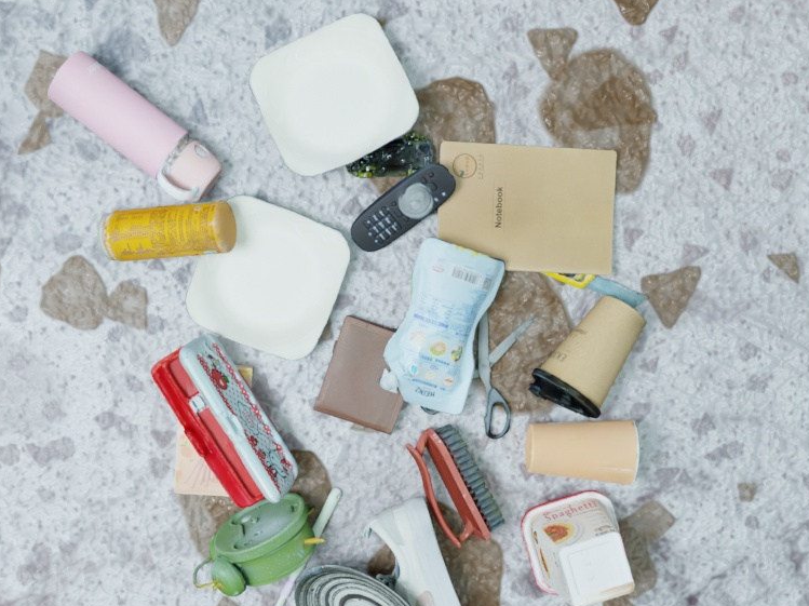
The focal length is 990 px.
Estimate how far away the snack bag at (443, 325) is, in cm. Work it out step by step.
Opposite edges: (468, 248), (415, 405)
Physical size across the line of sight: about 19.0 cm
Apparent size = sqrt((468 - 415)^2 + (405 - 248)^2) = 166 px
Depth = focal length * physical size / apparent size = 990 * 19.0 / 166 = 113.3 cm
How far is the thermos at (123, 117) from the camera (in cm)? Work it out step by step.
Opposite edges: (59, 68), (210, 188)
Physical size across the line of sight: about 21.3 cm
Apparent size = sqrt((210 - 59)^2 + (188 - 68)^2) = 193 px
Depth = focal length * physical size / apparent size = 990 * 21.3 / 193 = 109.3 cm
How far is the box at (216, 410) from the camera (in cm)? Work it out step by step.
Opposite edges: (178, 349), (275, 503)
Physical size across the line of sight: about 20.3 cm
Apparent size = sqrt((275 - 178)^2 + (503 - 349)^2) = 182 px
Depth = focal length * physical size / apparent size = 990 * 20.3 / 182 = 110.4 cm
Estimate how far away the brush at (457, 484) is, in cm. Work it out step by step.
Opposite edges: (429, 427), (480, 538)
Physical size across the line of sight: about 14.4 cm
Apparent size = sqrt((480 - 429)^2 + (538 - 427)^2) = 122 px
Depth = focal length * physical size / apparent size = 990 * 14.4 / 122 = 116.9 cm
